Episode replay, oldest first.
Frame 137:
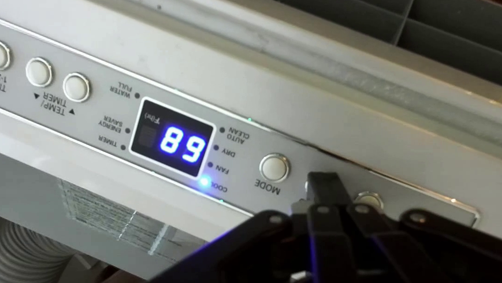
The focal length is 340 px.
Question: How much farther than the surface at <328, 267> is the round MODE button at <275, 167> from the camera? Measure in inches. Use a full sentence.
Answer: The round MODE button at <275, 167> sits deeper in the scene than the surface at <328, 267>, by 3 inches.

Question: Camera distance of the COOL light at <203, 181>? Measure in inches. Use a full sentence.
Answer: The scene depth at the COOL light at <203, 181> is 7 inches.

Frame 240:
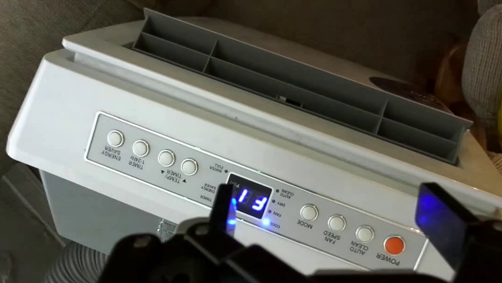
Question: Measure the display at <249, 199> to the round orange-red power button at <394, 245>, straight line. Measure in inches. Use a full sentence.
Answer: The distance from the display at <249, 199> to the round orange-red power button at <394, 245> is 5 inches.

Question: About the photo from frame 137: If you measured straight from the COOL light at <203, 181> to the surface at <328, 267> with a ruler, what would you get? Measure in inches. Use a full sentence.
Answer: The distance of the COOL light at <203, 181> from the surface at <328, 267> is about 4 inches.

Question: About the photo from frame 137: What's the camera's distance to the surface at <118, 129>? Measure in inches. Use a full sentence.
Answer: The range from the camera to the surface at <118, 129> is 7 inches.

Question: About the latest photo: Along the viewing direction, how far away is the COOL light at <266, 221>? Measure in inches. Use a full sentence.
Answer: In camera coordinates, the COOL light at <266, 221> has a depth of 12 inches.

